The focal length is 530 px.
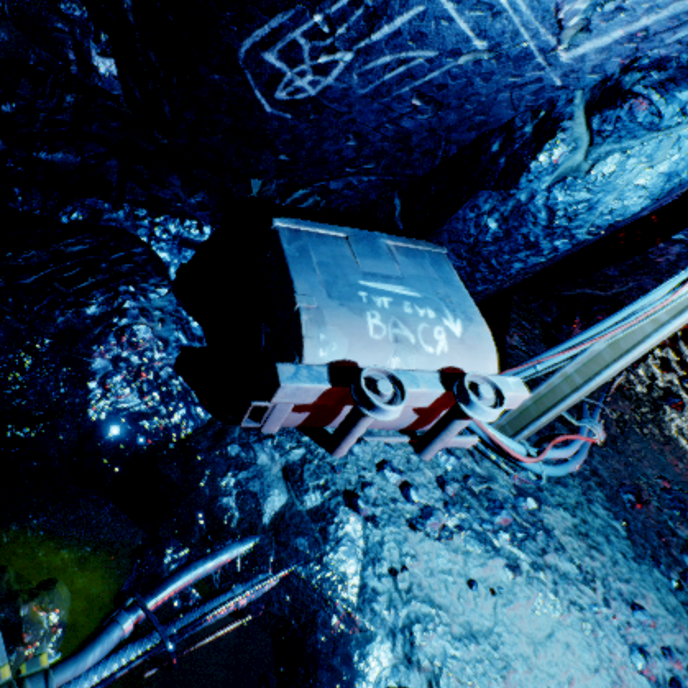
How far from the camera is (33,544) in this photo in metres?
2.05

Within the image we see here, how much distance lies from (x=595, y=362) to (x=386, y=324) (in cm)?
143

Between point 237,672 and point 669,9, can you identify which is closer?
point 237,672

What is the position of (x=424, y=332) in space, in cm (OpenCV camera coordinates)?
(45, -8, 316)

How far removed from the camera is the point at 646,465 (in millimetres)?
4854

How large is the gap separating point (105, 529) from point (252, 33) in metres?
2.46

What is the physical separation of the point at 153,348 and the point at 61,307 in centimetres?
50

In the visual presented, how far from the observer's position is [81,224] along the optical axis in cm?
284

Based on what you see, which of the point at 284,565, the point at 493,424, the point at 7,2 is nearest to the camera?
the point at 284,565

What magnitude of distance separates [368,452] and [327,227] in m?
1.43

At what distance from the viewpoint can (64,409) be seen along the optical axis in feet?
7.80

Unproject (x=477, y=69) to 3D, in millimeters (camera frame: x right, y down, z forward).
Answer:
(695, -1476, 2794)

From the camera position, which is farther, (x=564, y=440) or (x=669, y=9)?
(x=564, y=440)

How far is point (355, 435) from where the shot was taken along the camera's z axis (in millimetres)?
2910

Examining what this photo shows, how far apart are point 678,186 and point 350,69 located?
6.60 ft

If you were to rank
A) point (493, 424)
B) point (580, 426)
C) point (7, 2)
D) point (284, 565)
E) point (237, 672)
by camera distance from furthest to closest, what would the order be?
1. point (580, 426)
2. point (493, 424)
3. point (7, 2)
4. point (284, 565)
5. point (237, 672)

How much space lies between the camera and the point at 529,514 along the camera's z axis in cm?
357

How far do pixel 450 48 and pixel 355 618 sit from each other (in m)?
2.78

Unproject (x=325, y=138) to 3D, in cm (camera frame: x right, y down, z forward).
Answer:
(-13, -136, 336)

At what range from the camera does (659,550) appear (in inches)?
158

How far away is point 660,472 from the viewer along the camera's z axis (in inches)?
194

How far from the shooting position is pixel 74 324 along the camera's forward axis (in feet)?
8.11

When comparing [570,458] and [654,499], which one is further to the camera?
[654,499]
